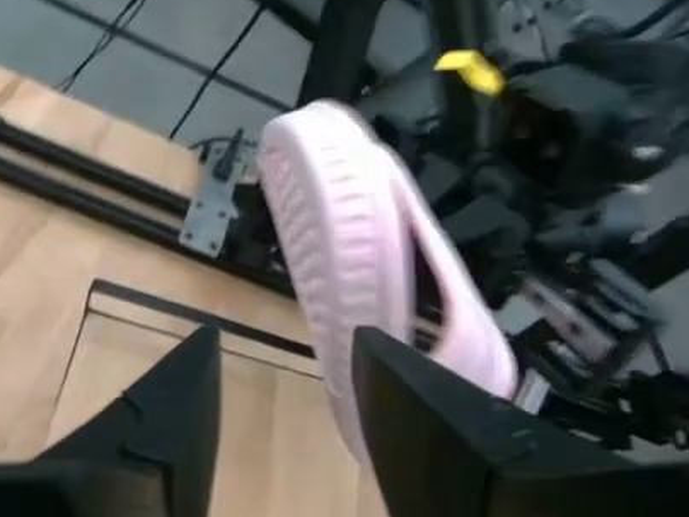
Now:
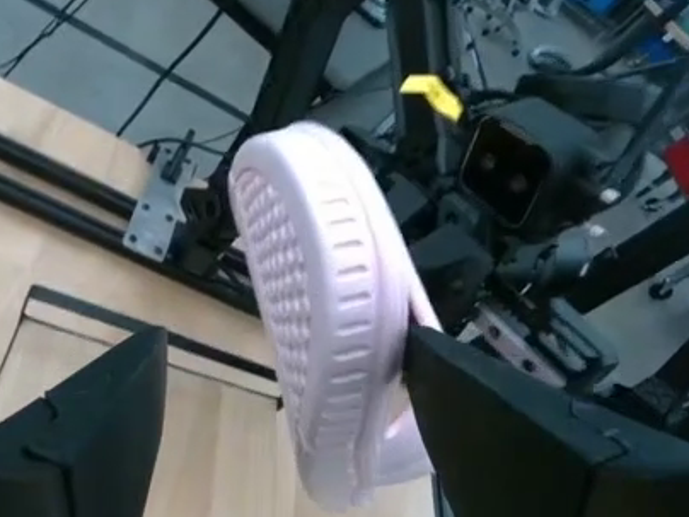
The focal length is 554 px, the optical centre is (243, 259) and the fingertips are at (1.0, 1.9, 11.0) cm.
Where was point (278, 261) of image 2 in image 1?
[304, 242]
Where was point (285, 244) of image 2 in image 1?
[307, 224]
